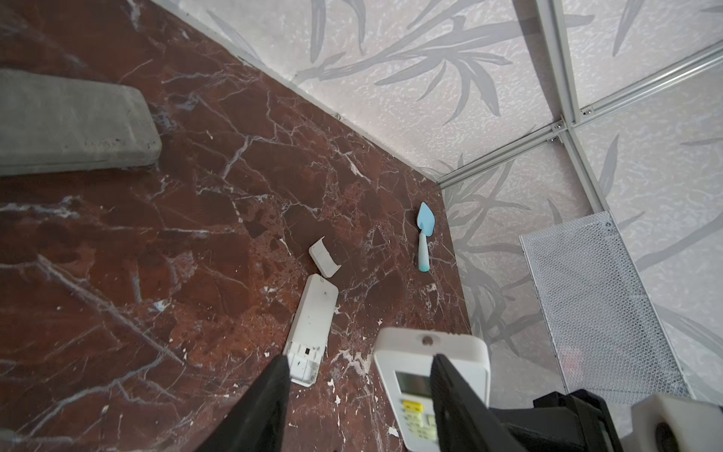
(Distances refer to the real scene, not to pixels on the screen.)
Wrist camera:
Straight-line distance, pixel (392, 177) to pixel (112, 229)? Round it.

21 inches.

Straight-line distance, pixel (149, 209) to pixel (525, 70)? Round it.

28 inches.

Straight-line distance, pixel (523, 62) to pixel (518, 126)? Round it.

9 inches.

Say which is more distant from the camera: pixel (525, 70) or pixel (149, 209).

Pixel (525, 70).

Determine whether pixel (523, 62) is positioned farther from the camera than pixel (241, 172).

Yes.

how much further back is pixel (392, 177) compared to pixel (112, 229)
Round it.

16 inches.

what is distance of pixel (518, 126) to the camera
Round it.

28 inches.

